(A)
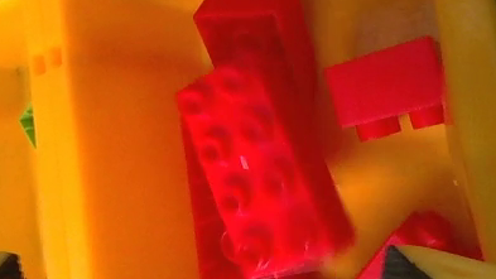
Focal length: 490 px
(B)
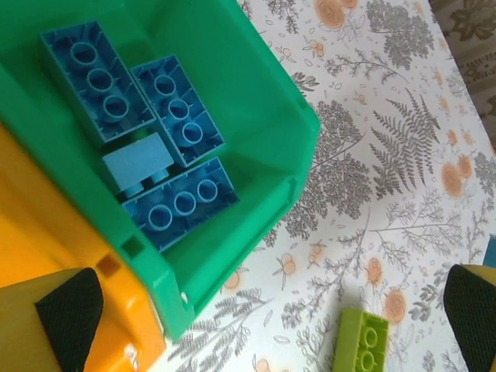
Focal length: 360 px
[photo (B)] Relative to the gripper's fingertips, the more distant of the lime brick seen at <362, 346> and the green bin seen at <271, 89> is the lime brick.
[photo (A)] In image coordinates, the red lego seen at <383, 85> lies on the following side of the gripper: right.
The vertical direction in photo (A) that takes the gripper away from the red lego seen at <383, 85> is down.
